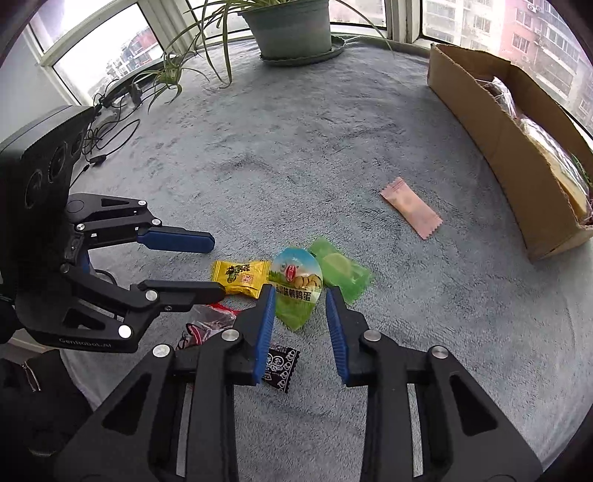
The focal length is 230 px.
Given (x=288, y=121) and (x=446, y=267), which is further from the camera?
(x=288, y=121)

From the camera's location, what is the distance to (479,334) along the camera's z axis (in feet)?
0.339

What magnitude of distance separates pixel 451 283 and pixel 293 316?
10.5 cm

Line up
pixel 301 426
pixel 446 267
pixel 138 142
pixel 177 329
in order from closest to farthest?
pixel 301 426
pixel 446 267
pixel 177 329
pixel 138 142

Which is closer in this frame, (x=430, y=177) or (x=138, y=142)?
(x=430, y=177)

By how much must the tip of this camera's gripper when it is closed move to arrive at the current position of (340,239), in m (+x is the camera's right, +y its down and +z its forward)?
(0.028, -0.033, 0.026)

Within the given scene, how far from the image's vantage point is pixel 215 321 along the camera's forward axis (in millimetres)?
138

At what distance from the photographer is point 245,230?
17.4cm

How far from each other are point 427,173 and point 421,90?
14.7 cm

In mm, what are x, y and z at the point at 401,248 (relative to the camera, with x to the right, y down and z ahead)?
(69, 9, 142)

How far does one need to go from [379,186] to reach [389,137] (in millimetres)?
60

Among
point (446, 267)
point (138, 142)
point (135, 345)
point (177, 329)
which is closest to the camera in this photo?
point (135, 345)

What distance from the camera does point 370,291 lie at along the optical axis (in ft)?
0.445

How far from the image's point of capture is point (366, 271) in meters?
0.140

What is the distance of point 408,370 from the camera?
0.203ft

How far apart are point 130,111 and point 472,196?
70.2cm

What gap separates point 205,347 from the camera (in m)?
0.066

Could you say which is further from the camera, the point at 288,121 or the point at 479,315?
the point at 288,121

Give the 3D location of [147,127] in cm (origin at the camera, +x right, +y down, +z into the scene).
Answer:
(-27.6, -19.6, 31.9)

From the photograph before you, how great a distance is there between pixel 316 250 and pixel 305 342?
0.061 meters

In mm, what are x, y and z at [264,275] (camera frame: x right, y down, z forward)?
(-22, 28, 151)

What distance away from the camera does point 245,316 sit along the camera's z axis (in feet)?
0.292

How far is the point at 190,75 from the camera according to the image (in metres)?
0.401

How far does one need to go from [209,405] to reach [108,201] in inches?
6.91

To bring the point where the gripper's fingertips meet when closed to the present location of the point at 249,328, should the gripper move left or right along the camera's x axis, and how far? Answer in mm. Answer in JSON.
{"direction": "left", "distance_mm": 20}

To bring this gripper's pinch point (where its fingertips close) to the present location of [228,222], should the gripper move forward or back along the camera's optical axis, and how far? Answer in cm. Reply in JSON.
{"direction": "forward", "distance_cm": 5.2}

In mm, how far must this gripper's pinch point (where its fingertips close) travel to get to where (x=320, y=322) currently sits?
22
